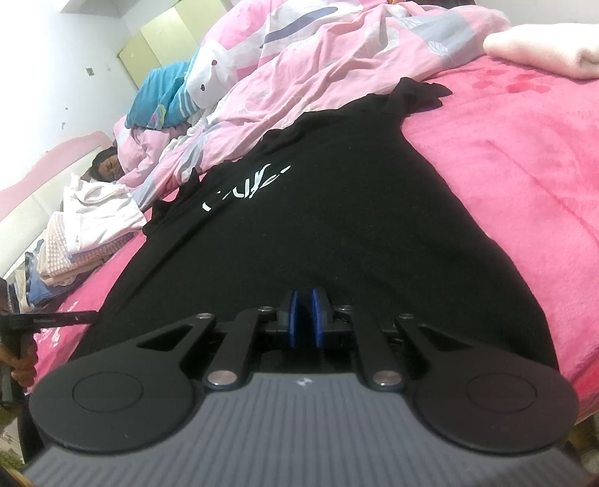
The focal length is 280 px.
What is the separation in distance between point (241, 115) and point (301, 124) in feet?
0.893

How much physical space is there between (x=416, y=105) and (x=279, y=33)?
1.960 feet

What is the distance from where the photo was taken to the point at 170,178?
759mm

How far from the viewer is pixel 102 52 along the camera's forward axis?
1556mm

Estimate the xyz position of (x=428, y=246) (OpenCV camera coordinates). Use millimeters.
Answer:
(66, 8, 135)

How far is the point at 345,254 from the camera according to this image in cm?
16.2

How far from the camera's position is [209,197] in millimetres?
455

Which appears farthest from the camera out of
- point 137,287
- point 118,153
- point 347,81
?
point 118,153

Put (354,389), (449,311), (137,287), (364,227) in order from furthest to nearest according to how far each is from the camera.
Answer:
(137,287) > (364,227) > (449,311) > (354,389)

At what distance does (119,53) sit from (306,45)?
2.329 metres

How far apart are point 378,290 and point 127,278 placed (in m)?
0.385

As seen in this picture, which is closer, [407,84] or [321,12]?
[407,84]

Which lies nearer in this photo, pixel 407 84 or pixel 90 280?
pixel 407 84

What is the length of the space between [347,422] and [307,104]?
55.2 cm

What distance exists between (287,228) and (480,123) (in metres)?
0.215

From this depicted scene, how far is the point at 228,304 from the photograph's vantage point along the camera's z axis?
0.181 metres

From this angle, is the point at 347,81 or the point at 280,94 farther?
the point at 280,94

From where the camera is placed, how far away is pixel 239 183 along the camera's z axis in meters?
0.432

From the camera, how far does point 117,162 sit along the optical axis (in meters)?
1.083

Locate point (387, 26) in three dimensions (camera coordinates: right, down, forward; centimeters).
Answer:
(19.2, -46.3, 48.2)

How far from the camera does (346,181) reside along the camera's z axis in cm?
24.2

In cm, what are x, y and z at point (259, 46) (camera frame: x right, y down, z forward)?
(-13.6, -57.9, 72.7)

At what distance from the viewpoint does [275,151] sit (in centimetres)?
46.6
